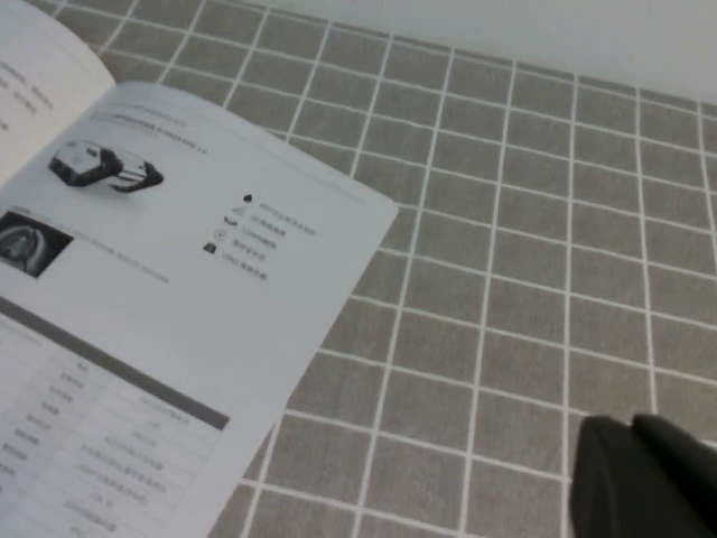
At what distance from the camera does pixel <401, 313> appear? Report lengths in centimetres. 37.7 cm
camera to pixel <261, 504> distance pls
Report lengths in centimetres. 30.7 cm
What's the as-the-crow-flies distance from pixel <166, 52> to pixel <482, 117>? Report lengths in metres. 0.225 m
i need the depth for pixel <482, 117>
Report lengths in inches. 19.0 in
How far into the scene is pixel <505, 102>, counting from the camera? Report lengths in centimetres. 49.4 cm
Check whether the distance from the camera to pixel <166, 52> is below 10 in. No
